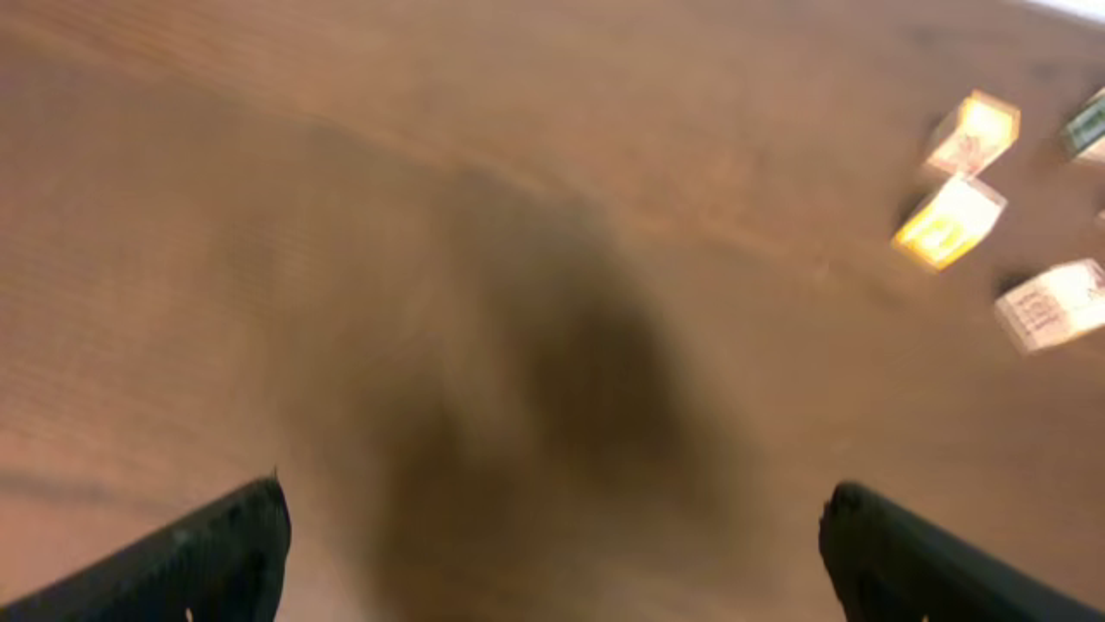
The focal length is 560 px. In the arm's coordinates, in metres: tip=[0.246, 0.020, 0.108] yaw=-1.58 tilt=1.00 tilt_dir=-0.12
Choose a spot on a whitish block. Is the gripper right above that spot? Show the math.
Whitish block: at (1054, 310)
Spot straight below the gripper: (497, 577)
Gap right in the picture: about 0.261 m
Gap up in the picture: about 0.119 m
Picture right, in the arm's axes = (cos(yaw), sin(yaw)) = (cos(-1.58), sin(-1.58)) = (-0.009, -1.000)
Picture up, in the arm's axes = (-sin(yaw), cos(yaw)) = (1.000, -0.009)
Move = gap right * picture right + gap up * picture up = 0.261 * (-0.009, -1.000) + 0.119 * (1.000, -0.009) = (0.117, -0.262) m
New position = tip + move = (0.246, 0.020) + (0.117, -0.262) = (0.363, -0.242) m
Distance to move = sqrt(0.117^2 + (-0.262)^2) = 0.287 m
Lined up (within 0.02 m)? 0.287 >= 0.02, so no
